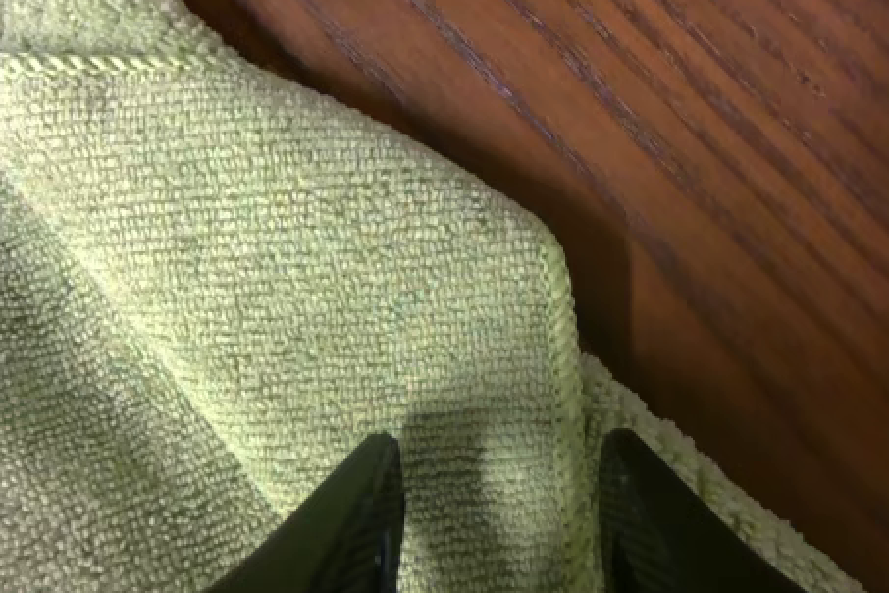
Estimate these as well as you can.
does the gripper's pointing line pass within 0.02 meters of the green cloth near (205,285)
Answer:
No.
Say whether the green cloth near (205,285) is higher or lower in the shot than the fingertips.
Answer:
Higher.
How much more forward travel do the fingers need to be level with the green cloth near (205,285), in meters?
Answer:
0.011 meters.
